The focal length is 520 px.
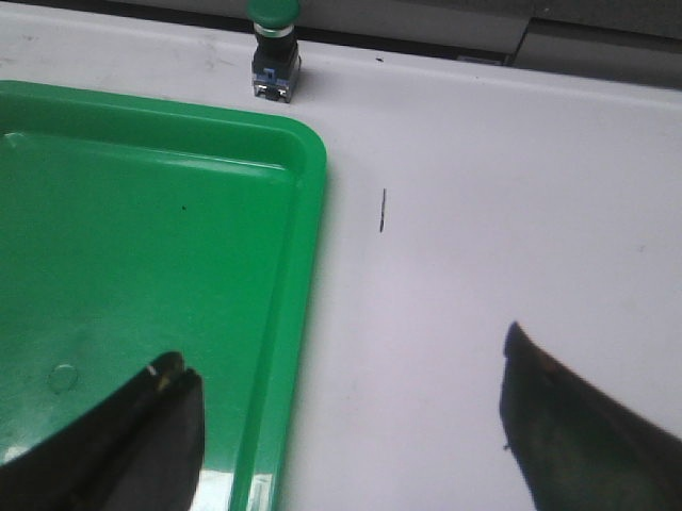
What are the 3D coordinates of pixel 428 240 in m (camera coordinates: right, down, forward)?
(0.064, -0.002, 0.370)

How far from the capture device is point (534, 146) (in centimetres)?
42.5

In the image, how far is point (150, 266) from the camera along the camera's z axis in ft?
1.113

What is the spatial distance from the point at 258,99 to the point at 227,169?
0.250 ft

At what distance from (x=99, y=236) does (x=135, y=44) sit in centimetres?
19.1

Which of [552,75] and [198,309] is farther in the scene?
[552,75]

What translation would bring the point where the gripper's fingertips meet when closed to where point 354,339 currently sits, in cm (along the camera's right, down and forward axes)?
(0.7, 2.8, 21.0)

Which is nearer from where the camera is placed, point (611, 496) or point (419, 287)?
point (611, 496)

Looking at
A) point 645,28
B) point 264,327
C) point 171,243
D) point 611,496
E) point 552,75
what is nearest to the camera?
point 611,496

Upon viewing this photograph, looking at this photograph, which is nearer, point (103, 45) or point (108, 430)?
point (108, 430)

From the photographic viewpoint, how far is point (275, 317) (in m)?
0.309

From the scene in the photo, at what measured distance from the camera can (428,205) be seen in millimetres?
385

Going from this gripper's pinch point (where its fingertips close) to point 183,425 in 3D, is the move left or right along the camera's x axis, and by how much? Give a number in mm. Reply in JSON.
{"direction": "left", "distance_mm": 34}

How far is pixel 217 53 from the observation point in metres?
0.448

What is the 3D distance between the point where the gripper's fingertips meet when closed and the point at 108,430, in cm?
5.2

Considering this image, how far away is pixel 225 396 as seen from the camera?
0.302m

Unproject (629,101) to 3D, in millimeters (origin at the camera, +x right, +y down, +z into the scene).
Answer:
(253, -123, 460)

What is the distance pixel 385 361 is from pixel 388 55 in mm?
279

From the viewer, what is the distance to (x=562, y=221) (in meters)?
0.388

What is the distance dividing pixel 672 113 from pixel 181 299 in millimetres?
433

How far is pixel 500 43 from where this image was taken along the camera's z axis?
1.515 feet

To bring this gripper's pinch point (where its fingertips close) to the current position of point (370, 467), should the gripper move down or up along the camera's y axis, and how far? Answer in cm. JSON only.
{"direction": "down", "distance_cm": 9.1}

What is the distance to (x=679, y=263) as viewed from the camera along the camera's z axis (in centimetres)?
37.7

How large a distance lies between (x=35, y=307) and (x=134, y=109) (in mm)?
146

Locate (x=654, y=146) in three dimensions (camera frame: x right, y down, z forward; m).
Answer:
(0.260, -0.080, 0.435)

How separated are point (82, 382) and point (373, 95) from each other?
11.88 inches

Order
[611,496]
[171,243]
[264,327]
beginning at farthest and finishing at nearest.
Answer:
[171,243], [264,327], [611,496]
